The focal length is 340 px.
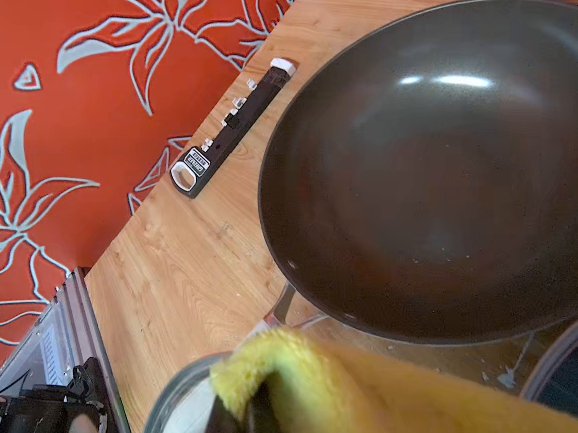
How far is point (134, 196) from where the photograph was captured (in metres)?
0.666

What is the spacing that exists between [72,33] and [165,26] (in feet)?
0.507

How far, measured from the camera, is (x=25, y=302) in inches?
24.07

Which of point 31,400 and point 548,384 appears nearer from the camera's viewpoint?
point 548,384

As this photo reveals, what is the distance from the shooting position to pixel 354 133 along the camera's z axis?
0.410m

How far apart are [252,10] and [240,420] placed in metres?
0.726

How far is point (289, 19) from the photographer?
645mm

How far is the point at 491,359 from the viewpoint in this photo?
30.1 centimetres

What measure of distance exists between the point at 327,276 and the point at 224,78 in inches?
20.01

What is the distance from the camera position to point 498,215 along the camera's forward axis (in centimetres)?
32.9

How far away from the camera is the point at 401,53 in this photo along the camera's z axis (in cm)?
38.6

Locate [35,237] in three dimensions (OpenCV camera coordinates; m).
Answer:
(-0.476, 0.037, 0.571)

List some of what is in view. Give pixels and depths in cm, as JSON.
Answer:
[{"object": "pan", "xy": [475, 162], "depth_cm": 35.5}]

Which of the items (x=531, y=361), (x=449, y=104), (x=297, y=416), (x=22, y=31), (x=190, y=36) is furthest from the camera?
(x=190, y=36)

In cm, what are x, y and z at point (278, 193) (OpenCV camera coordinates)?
(-1.5, -2.4, 37.2)

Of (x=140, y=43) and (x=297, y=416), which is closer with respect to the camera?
(x=297, y=416)

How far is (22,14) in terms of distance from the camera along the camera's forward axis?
0.430 meters

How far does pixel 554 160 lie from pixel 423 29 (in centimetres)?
16.9
